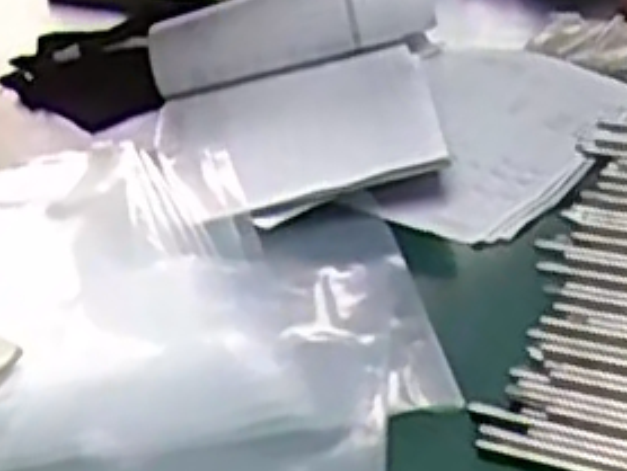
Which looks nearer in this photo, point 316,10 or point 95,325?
point 95,325

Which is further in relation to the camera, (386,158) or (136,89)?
(136,89)

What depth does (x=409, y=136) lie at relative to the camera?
861mm

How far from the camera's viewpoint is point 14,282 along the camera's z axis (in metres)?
0.769

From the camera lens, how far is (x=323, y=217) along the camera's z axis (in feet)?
2.746

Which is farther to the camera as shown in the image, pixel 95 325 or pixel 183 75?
pixel 183 75

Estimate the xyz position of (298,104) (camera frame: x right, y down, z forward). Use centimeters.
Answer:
(-1.1, -10.0, 95.5)

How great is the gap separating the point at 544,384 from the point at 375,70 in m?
0.410

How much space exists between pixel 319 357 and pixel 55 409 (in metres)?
0.143

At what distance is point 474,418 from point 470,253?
0.178 meters

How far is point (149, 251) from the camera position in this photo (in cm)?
80.3

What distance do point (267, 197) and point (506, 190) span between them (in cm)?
16.0

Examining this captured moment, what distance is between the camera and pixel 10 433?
647mm

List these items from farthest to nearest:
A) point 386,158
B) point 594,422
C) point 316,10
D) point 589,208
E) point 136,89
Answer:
1. point 136,89
2. point 316,10
3. point 386,158
4. point 589,208
5. point 594,422

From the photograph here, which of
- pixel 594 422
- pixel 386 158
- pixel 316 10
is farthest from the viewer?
pixel 316 10

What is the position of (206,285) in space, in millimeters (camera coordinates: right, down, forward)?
(-65, 30, 761)

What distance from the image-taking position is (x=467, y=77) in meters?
0.929

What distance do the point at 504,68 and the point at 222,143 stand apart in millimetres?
218

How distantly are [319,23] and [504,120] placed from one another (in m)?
0.185

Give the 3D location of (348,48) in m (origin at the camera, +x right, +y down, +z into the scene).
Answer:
(0.028, -0.150, 1.006)

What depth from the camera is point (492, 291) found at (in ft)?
2.320

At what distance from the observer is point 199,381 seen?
0.680m

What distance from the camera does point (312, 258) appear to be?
786 mm
